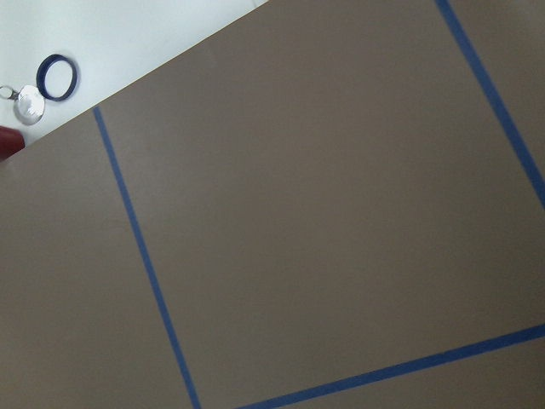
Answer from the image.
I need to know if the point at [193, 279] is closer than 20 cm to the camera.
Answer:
no
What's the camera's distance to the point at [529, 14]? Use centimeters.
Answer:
The camera sees the point at [529, 14] at a depth of 34.9 cm.
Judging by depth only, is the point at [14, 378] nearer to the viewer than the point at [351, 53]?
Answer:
no
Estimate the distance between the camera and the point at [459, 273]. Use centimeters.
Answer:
The range from the camera to the point at [459, 273] is 34.9 cm.
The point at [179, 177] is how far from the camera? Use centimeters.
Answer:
The image puts the point at [179, 177] at a depth of 44.0 cm.
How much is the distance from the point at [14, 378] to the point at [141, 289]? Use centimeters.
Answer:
The distance separating the point at [14, 378] and the point at [141, 289] is roughly 21.7 cm.
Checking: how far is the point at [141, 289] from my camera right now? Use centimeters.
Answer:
The camera sees the point at [141, 289] at a depth of 44.3 cm.
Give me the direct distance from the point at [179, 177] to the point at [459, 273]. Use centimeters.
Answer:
A straight line from the point at [179, 177] to the point at [459, 273] would be 29.9 cm long.
